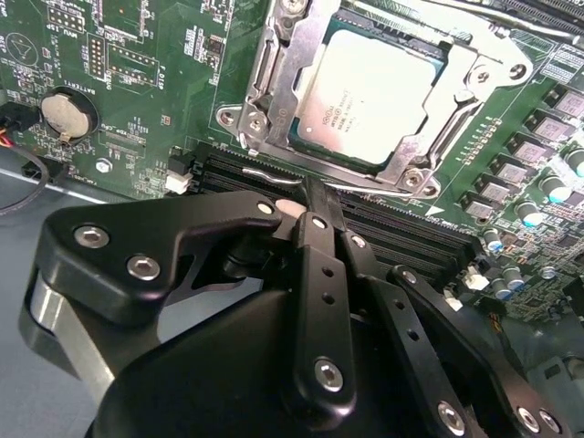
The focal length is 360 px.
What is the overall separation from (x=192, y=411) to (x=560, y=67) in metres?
0.15

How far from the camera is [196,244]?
0.09 m

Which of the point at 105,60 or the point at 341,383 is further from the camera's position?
the point at 105,60

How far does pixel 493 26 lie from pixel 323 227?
88mm

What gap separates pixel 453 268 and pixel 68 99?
0.638ft

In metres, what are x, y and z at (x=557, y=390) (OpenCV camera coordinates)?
(0.127, 0.082, 0.169)

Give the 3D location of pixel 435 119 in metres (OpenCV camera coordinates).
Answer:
(0.055, -0.037, 0.137)

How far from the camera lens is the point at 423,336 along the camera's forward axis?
8.7cm

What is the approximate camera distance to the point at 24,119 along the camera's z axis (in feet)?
0.51

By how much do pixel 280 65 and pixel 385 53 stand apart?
0.04m

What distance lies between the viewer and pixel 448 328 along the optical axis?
0.10 metres

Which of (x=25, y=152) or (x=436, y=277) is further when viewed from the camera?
(x=436, y=277)

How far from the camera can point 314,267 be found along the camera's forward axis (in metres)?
0.09

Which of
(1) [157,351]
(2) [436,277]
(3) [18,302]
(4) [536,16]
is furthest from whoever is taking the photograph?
(2) [436,277]

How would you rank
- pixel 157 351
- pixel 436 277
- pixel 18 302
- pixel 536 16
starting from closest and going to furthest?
1. pixel 157 351
2. pixel 536 16
3. pixel 18 302
4. pixel 436 277

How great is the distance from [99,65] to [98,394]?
132 mm

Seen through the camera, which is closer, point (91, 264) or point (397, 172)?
point (91, 264)

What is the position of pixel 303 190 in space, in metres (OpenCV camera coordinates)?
(0.005, -0.011, 0.146)

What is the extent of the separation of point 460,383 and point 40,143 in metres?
0.20

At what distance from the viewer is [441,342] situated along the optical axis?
102 millimetres

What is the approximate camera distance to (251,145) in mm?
156

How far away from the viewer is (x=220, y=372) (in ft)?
0.21

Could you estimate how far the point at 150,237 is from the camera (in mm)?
78
